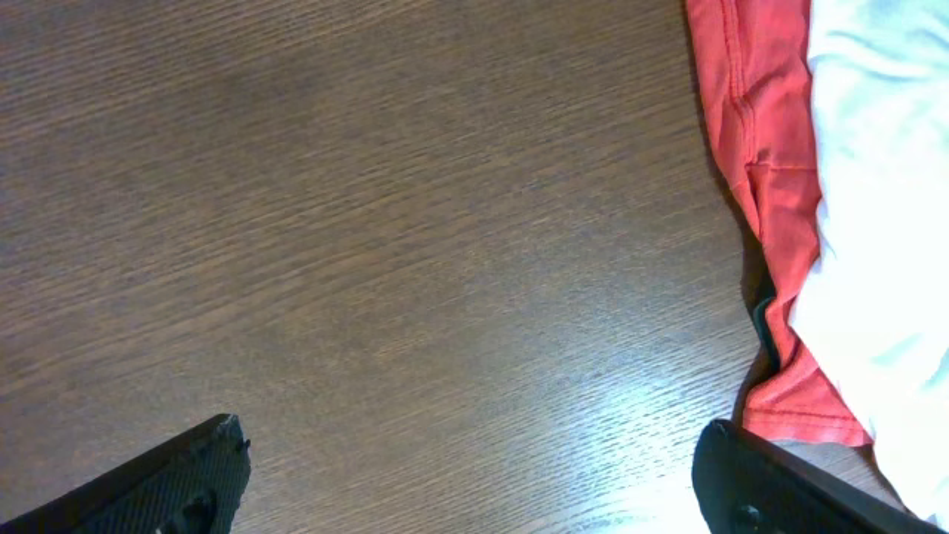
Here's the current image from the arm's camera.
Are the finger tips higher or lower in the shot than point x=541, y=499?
Higher
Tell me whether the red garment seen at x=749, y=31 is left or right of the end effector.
right
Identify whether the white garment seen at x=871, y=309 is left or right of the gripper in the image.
right
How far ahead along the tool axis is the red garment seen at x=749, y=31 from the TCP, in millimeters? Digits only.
178
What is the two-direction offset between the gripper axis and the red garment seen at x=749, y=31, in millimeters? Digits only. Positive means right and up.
[130, 78]
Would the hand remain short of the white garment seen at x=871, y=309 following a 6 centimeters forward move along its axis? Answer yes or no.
Yes
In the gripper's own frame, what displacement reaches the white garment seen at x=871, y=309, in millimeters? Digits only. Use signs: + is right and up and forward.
[194, -44, 131]
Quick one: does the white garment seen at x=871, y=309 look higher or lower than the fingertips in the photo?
Higher
